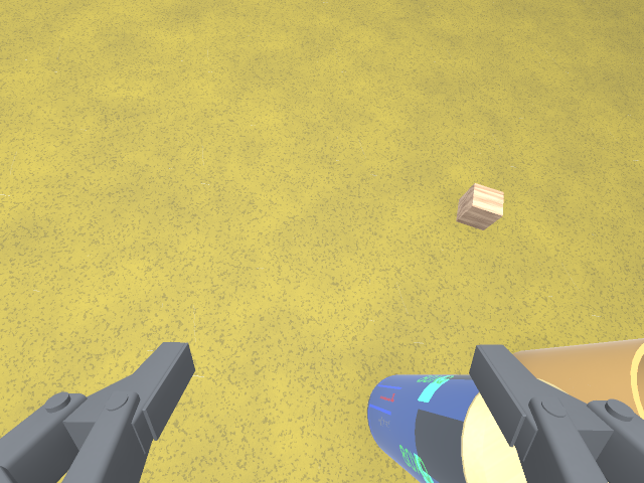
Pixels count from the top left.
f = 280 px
Order the can @ [441, 430] and the spot at pixel [55, 42] by distance to the camera: which is closest? Answer in a sentence.
For the can @ [441, 430] versus the spot at pixel [55, 42], closer to the camera is the can @ [441, 430].
Which is nearer to us in this shot, the spot at pixel [371, 276] or the spot at pixel [13, 78]? Answer in a sentence.
Measured from the camera, the closer of the spot at pixel [371, 276] and the spot at pixel [13, 78] is the spot at pixel [371, 276].
Give me the depth of the cube @ [480, 206]. Answer in a sentence.
Seen from the camera, the cube @ [480, 206] lies at a depth of 10.2 inches.
